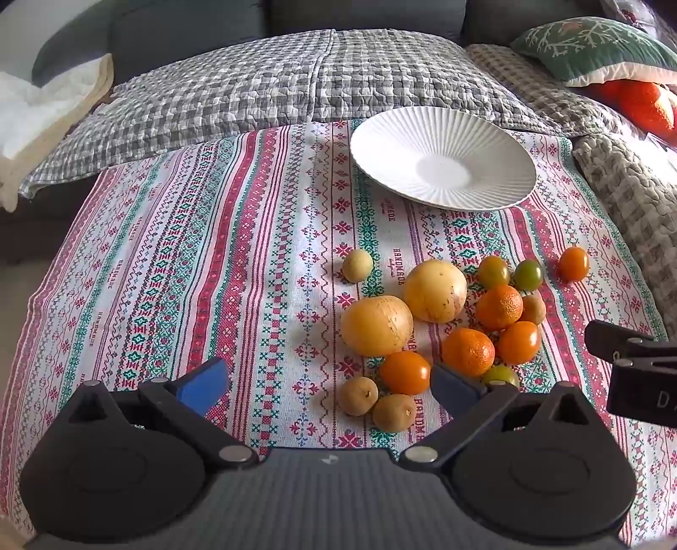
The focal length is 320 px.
Prompt: Based on this photo, what's the distance between the large orange-yellow fruit located at (377, 327) and the white ribbed plate located at (440, 157) (inches)?
Response: about 10.3 inches

Prompt: width check, the large orange-yellow fruit located at (377, 327) vs 0.91 inches: is it wider
Write 1 for yes and 0 for no.
Response: 1

Prompt: Estimate how far from the lens the patterned cloth located at (196, 253) is. (Unit: inches)
Response: about 11.9 inches

Prompt: how far away is the white ribbed plate from the camera in this shot
(Unit: inches)
Response: about 13.7 inches

